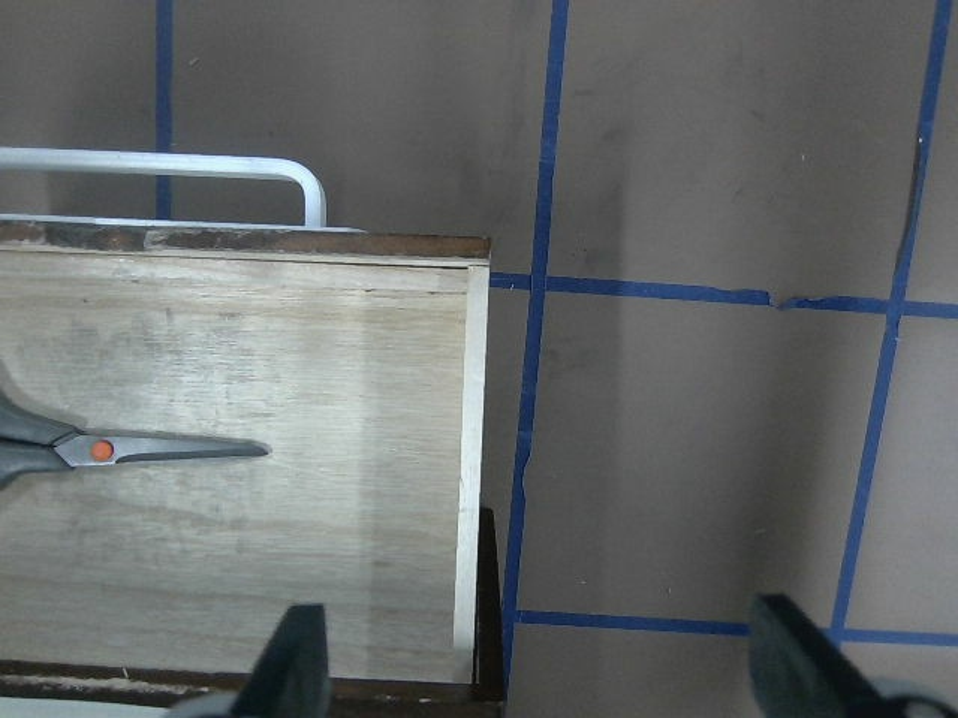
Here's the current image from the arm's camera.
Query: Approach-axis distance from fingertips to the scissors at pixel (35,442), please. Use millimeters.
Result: 188
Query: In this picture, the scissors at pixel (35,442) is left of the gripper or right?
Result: left
